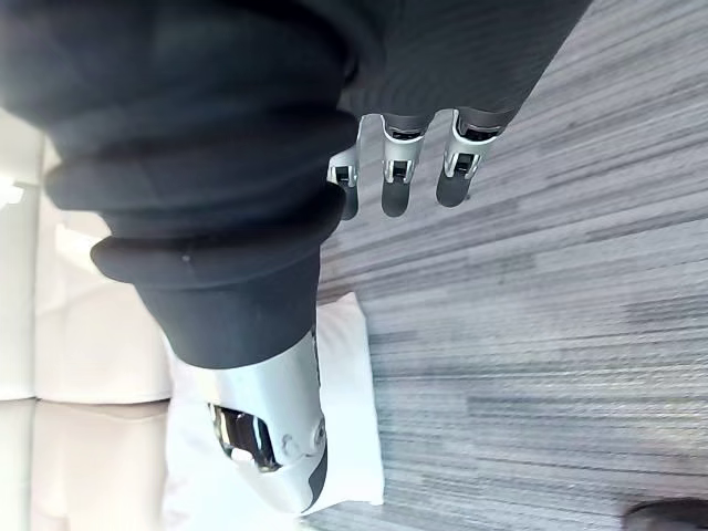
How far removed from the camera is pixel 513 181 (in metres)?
0.549

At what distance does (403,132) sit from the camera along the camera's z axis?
136 millimetres

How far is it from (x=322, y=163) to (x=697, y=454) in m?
0.598

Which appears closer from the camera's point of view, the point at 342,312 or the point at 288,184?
the point at 288,184

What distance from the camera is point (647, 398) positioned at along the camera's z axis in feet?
1.403

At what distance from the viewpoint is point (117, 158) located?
4.5cm

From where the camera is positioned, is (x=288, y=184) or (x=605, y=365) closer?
(x=288, y=184)

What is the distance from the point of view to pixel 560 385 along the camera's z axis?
18.98 inches

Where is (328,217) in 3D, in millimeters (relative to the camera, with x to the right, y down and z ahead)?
(-3, -12, 62)

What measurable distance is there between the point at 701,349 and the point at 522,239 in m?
0.254

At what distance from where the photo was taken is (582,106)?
0.507 metres

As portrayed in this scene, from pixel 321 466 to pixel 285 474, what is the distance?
13mm

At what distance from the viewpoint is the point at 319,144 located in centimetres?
5.4

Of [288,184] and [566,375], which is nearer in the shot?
[288,184]

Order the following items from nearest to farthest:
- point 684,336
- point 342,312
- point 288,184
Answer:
point 288,184
point 684,336
point 342,312

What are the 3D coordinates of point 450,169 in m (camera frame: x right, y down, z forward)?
(0.049, -0.051, 0.155)

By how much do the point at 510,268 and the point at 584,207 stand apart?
0.133 m

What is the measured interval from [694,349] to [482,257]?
0.285 meters

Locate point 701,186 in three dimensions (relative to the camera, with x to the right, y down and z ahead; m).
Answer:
(0.462, -0.120, 0.419)

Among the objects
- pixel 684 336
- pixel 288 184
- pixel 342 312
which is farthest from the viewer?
pixel 342 312

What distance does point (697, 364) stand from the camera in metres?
0.405

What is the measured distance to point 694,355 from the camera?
0.408 metres

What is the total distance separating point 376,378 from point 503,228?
350mm
